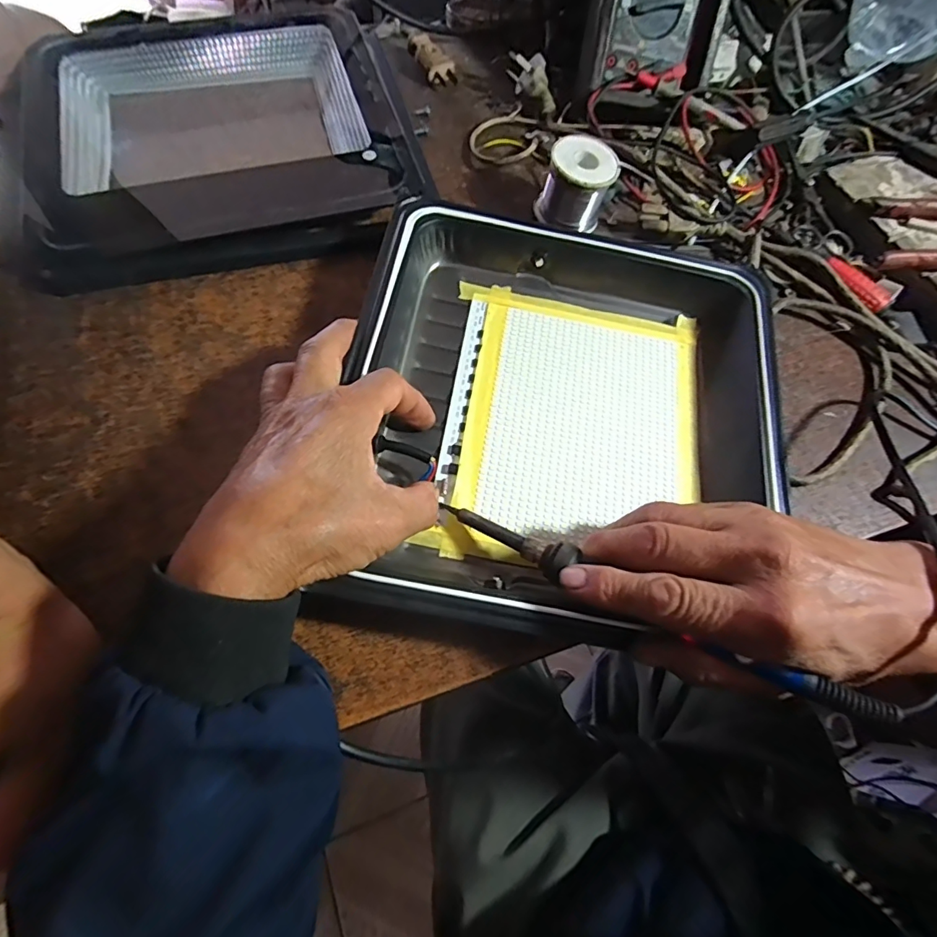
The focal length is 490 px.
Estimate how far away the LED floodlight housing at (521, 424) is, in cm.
30.0
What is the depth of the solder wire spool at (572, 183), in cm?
37.5
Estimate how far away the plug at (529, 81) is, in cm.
44.4
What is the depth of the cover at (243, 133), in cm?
39.4
